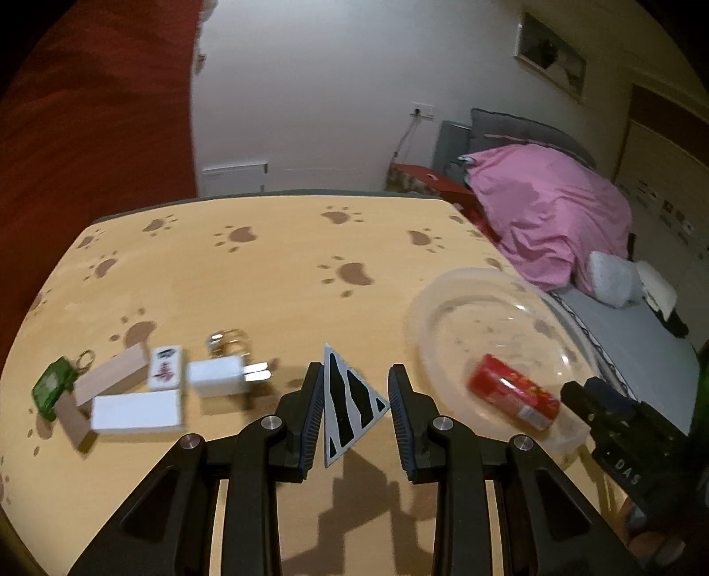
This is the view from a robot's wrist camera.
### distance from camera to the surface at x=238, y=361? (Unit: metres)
About 0.178 metres from the camera.

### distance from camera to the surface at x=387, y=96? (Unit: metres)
About 1.294 metres from the camera.

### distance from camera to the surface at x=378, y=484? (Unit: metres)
About 0.156 metres from the camera.

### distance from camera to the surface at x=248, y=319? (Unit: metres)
About 0.244 metres from the camera.

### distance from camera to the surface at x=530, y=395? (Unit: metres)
About 0.186 metres from the camera.

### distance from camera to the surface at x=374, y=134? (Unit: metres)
About 1.449 metres from the camera.

